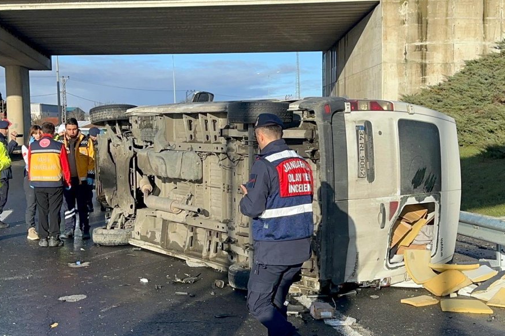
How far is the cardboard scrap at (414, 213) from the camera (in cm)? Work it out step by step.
Endpoints: (400, 215), (427, 212)
True size ≈ 27.6 cm
Size in pixels = sqrt((427 - 400)^2 + (215 - 212)^2) = 27 px
Focal length ≈ 570 px
Depth = focal length * true size / size in pixels = 570 * 27.6 / 27 = 582.7 cm
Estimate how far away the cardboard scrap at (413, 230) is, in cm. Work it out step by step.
Endpoints: (424, 218), (402, 246)
True size ≈ 35.7 cm
Size in pixels = sqrt((424 - 402)^2 + (246 - 218)^2) = 36 px
Depth = focal length * true size / size in pixels = 570 * 35.7 / 36 = 565.2 cm
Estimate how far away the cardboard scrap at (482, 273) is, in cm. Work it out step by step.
Endpoints: (462, 271), (498, 272)
True size ≈ 35.6 cm
Size in pixels = sqrt((498 - 462)^2 + (272 - 271)^2) = 36 px
Depth = focal length * true size / size in pixels = 570 * 35.6 / 36 = 563.7 cm
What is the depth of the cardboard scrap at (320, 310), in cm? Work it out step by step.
Endpoints: (308, 308), (334, 308)
True size ≈ 21.9 cm
Size in pixels = 334 - 308 = 26 px
Depth = focal length * true size / size in pixels = 570 * 21.9 / 26 = 480.1 cm
